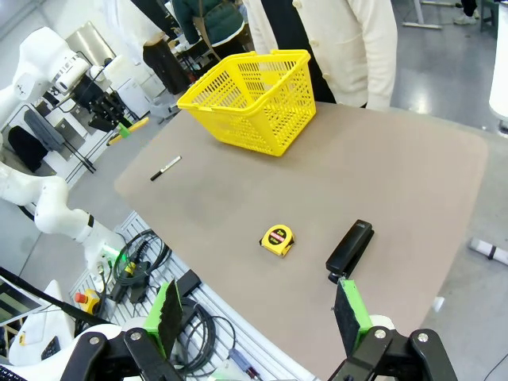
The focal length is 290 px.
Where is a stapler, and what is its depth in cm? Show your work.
Location: (349, 247)
Edges: (330, 280), (368, 222)
Size in the image = √((368 - 330)² + (280 - 222)²) = 69 px
Actual size ≈ 12.1 cm
Depth = focal length × actual size / size in the image = 290 × 12.1 / 69 = 50.9 cm
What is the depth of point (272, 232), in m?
0.583
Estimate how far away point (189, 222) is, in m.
0.755
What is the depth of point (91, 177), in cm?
377.0
